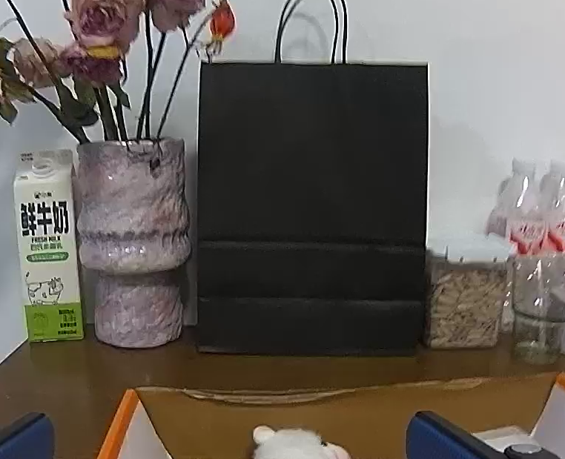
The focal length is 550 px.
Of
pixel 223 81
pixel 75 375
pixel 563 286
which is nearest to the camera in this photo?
pixel 75 375

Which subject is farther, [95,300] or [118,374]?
[95,300]

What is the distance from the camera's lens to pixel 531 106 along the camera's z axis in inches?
27.31

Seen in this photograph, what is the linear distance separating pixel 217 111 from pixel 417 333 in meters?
0.33

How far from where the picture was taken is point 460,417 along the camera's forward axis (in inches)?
15.25

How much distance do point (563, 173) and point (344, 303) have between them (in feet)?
1.20

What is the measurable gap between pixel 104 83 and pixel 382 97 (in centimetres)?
29.1

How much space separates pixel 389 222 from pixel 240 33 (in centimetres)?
30.4

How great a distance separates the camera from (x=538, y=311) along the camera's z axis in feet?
2.00

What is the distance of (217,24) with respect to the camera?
0.47m

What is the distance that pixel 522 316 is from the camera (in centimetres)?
61.4

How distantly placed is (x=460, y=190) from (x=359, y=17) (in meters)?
0.26

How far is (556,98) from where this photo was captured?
2.269 ft

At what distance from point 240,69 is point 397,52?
22.1 centimetres

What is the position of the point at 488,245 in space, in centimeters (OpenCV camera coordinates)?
(24.9, 1.6, 63.9)

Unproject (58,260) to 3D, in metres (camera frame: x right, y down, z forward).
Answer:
(-0.266, 0.034, 0.625)

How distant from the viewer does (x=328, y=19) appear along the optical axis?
2.221 ft

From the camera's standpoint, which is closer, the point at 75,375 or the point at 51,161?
the point at 75,375

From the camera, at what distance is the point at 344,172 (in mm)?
599

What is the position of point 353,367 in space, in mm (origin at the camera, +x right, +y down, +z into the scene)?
(78, 148, 587)

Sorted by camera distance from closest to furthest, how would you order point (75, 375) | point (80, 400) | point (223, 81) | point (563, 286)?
point (80, 400), point (75, 375), point (223, 81), point (563, 286)

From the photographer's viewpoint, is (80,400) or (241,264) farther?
(241,264)

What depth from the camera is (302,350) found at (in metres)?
0.62
